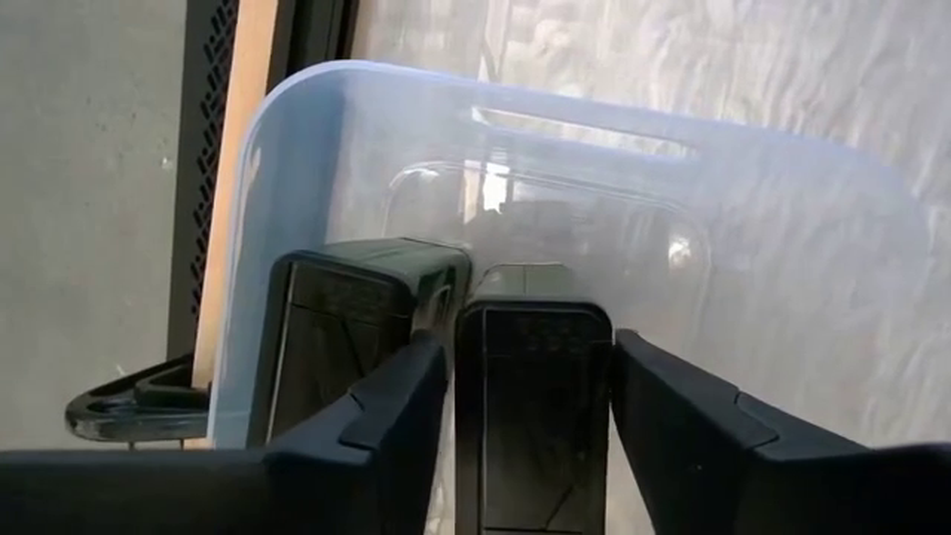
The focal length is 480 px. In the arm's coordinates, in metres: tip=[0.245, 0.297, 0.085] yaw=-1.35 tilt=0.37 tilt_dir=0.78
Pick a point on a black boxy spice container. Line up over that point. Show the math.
Black boxy spice container: pixel (531, 401)
Going straight down, the gripper lands at: (524, 357)
Error right in the picture ~ 0.004 m
Error up in the picture ~ -0.006 m
Picture right, in the arm's axes = (cos(yaw), sin(yaw)) = (cos(-1.35), sin(-1.35)) = (0.219, -0.976)
Picture up, in the arm's axes = (-sin(yaw), cos(yaw)) = (0.976, 0.219)
Move = error right * picture right + error up * picture up = 0.004 * (0.219, -0.976) + (-0.006) * (0.976, 0.219) = (-0.005, -0.005) m
New position = tip + move = (0.245, 0.297) + (-0.005, -0.005) = (0.240, 0.292) m
Length of the move = sqrt((-0.005)**2 + (-0.005)**2) = 0.007 m
Lined up before the move (within 0.02 m)? 0.007 < 0.02, so yes
